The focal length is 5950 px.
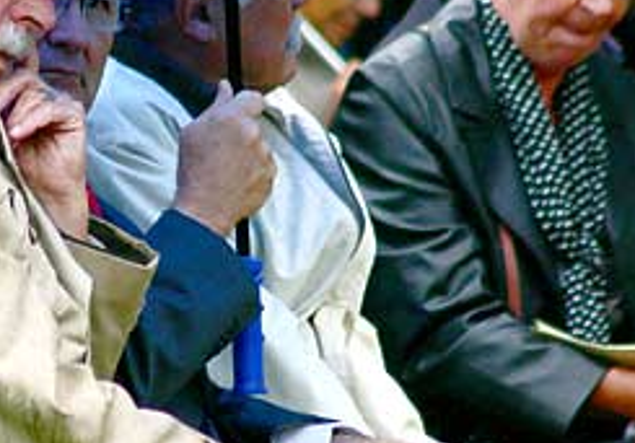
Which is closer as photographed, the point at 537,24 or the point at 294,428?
the point at 294,428

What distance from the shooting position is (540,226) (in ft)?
42.2

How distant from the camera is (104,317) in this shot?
9.62m

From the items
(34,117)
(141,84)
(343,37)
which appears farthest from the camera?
(343,37)

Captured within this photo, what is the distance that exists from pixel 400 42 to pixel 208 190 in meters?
2.51

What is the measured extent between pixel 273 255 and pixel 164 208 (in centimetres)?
63

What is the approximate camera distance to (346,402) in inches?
454

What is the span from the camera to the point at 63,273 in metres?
9.42

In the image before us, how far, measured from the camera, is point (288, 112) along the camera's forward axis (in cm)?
1236

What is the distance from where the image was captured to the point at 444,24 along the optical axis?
13.3m

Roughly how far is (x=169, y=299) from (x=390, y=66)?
2926 millimetres

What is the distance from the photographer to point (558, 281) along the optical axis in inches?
506

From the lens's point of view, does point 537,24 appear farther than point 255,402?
Yes

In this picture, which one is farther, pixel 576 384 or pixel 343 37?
pixel 343 37

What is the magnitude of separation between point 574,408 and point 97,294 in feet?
9.37

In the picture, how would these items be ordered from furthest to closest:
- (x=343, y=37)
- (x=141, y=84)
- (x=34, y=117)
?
(x=343, y=37)
(x=141, y=84)
(x=34, y=117)

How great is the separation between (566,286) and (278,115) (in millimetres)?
1023

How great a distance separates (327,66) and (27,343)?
8114mm

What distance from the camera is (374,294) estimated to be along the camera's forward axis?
12.7 meters

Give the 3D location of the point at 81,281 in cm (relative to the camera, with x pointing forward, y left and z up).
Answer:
(943, 37, -9)

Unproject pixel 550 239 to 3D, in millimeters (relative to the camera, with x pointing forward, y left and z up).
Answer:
(12881, -504, -39)

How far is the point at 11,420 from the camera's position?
28.1 feet

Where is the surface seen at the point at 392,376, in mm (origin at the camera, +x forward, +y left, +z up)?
(12571, -158, -328)
